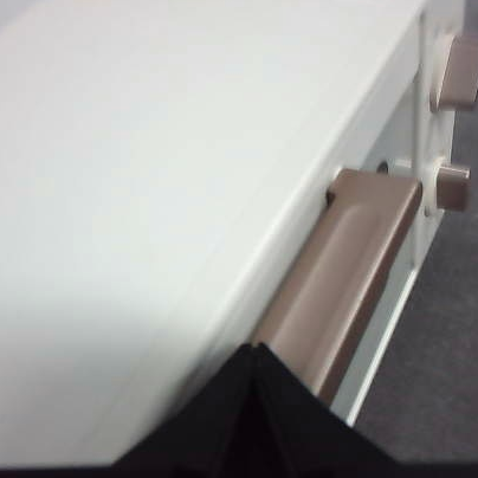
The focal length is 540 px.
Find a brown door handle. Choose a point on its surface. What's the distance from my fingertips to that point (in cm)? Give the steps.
Where the fingertips would meet: at (257, 382), depth ≈ 12.3 cm
Brown door handle: at (316, 318), depth ≈ 14.7 cm
Ahead = object depth − fingertip depth = 14.7 − 12.3 = 2.4 cm
Right of the fingertips ≈ 1.6 cm
Down from the fingertips ≈ -1.2 cm
Distance = √(ahead² + right² + down²) = √(2.4² + 1.6² + (-1.2)²) = 3.1 cm
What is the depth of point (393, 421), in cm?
31.7
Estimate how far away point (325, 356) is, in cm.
13.9
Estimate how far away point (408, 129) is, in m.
0.251
